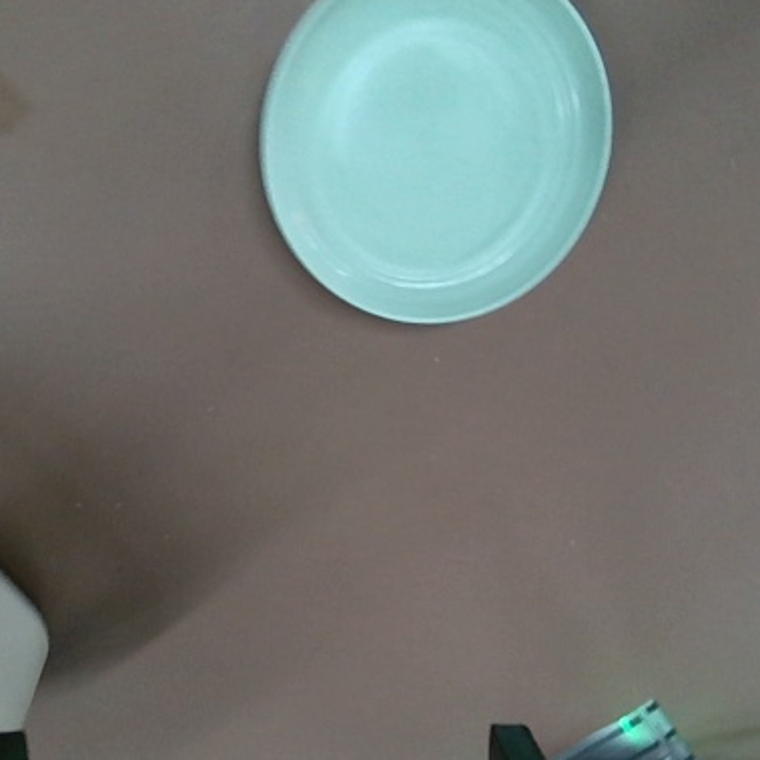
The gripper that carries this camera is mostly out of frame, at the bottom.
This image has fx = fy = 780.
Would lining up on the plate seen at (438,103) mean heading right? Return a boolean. true
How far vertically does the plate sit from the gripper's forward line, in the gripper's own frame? 23.6cm up
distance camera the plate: 44.3cm
